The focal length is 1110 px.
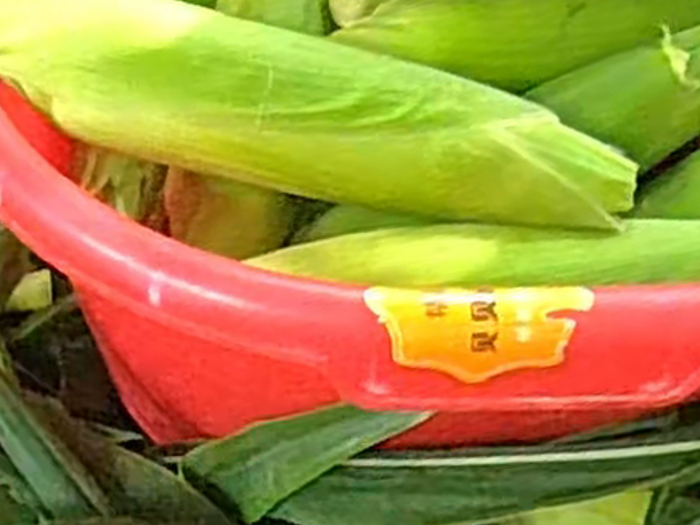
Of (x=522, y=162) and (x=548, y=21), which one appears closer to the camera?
(x=522, y=162)

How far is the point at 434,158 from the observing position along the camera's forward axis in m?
0.37

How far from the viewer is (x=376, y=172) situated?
369mm

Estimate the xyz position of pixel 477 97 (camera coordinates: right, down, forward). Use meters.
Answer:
(0.043, -0.056, 0.374)

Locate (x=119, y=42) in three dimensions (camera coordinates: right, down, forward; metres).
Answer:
(-0.076, -0.072, 0.361)

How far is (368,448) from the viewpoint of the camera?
1.298 feet

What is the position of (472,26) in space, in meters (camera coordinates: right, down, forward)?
(0.047, -0.090, 0.422)

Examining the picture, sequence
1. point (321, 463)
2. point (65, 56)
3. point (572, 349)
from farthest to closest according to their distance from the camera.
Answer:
point (321, 463) > point (65, 56) > point (572, 349)

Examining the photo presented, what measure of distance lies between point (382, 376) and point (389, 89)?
0.325 feet

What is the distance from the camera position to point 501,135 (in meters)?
0.37

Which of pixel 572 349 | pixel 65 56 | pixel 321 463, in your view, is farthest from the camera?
pixel 321 463

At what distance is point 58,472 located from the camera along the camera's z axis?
0.39 meters

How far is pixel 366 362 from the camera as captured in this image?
1.056 ft

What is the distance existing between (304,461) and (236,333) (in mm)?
96

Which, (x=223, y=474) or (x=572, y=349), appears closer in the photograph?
(x=572, y=349)

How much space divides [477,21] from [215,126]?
0.12 meters

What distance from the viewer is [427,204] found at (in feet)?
1.23

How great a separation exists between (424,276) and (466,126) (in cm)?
5.1

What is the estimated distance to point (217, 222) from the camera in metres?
0.42

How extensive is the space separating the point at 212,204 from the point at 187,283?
0.10 metres

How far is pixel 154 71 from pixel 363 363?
0.12m

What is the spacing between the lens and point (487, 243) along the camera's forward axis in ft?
1.23

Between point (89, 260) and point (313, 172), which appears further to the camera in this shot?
point (313, 172)
